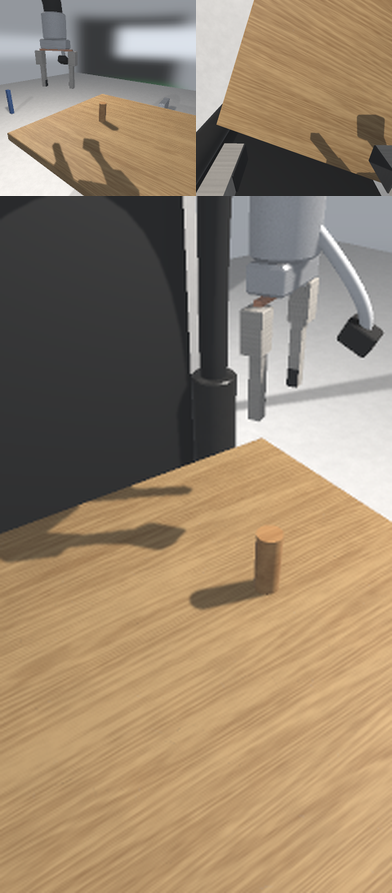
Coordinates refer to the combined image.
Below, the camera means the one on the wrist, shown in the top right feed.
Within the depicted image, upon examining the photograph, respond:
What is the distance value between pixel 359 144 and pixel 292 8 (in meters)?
0.276

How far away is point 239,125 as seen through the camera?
272mm

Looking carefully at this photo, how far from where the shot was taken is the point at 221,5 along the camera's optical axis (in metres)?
0.888

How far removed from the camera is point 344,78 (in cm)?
23.3

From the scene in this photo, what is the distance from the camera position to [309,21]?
0.644 feet

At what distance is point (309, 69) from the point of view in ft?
0.741

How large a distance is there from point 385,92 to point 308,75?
0.438ft

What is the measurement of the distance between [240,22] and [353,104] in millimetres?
958

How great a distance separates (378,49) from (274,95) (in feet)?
0.579

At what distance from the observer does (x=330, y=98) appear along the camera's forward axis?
24.9 cm

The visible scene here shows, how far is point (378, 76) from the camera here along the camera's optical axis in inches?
9.17

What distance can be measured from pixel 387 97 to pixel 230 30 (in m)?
1.018

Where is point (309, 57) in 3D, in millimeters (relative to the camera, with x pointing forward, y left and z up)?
(217, -23, 62)

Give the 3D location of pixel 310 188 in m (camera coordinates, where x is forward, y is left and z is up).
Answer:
(0.528, -0.060, -0.332)

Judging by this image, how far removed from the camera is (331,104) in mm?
255

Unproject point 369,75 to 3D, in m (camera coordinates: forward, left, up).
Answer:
(0.232, -0.120, 0.037)

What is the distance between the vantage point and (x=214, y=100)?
117.8 cm
